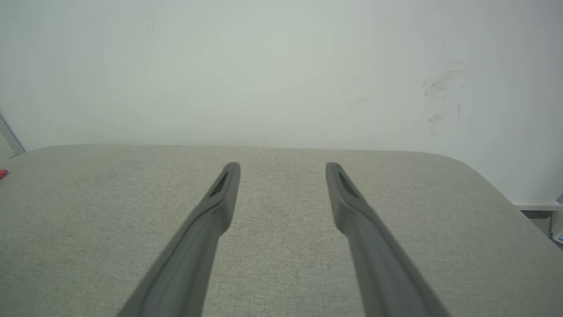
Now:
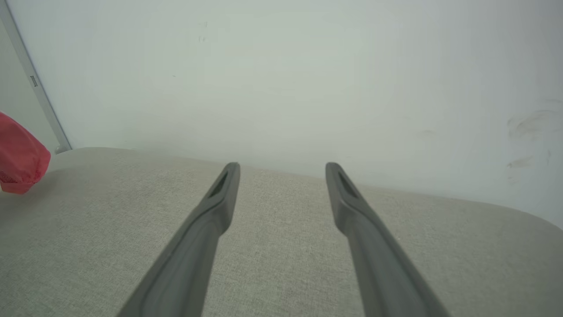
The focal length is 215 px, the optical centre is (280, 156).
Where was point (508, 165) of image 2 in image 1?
[428, 120]
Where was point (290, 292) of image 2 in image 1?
[242, 222]
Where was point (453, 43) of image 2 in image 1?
[371, 18]
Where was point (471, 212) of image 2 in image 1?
[392, 156]
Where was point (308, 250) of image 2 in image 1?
[257, 194]
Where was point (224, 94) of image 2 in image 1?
[177, 78]
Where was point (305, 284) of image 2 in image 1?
[253, 216]
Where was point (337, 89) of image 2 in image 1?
[280, 65]
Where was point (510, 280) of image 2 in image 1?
[412, 196]
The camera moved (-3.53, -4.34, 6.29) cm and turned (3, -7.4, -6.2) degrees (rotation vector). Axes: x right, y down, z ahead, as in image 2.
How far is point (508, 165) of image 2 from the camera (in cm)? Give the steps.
In image 1: (428, 120)
Lens distortion: too large to triangulate
Estimated depth ~ 45.9 cm
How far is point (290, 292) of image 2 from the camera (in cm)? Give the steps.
In image 1: (242, 222)
Lens distortion: small
Without the rotation = (242, 222) rotated by (-3, 7.4, 6.2) degrees = (262, 230)
Shift in y = 230 - 292 = -62 px
Pixels from centre = 230 - 156 = 74 px
Depth = (focal length * move down - pixels from centre * move ahead) / shift = (215 * (-4.34) - 74 * 6.29) / (-62) = (-933.1 - 465.46) / (-62) = -1398.56 / (-62) = 22.6 cm
